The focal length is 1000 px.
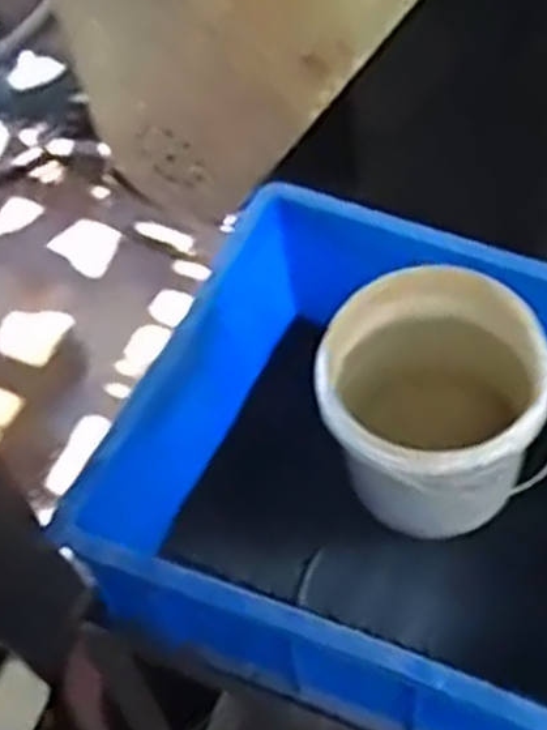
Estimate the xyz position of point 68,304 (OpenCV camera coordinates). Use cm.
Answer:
(-33.7, -9.1, 177.0)

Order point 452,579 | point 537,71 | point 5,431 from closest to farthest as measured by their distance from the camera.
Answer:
point 452,579 < point 537,71 < point 5,431

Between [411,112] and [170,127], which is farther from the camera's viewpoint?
[170,127]

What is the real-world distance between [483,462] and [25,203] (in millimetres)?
1375

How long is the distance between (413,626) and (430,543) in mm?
68

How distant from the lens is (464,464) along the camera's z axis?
0.657 m

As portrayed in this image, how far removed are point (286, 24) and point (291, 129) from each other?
0.122m

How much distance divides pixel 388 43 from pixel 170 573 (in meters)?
0.822

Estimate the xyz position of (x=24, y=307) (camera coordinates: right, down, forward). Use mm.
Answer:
(-409, -85, 1766)

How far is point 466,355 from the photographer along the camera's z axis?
2.555ft

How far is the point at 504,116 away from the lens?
1.311 m

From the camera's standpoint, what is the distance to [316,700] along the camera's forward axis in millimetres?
684

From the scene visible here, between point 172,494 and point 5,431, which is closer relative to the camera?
point 172,494

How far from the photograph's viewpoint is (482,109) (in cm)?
131.0

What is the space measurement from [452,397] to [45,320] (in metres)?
1.071

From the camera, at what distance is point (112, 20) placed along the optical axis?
144.2 cm

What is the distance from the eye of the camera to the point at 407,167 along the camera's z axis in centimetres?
137.2

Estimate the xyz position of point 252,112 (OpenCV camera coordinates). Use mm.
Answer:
(-22, -329, 1440)

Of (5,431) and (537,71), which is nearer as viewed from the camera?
(537,71)

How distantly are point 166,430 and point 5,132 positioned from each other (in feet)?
4.561

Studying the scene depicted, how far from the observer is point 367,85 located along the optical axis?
1.299 metres

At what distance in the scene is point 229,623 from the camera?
0.696 m

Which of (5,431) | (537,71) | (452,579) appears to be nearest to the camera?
(452,579)
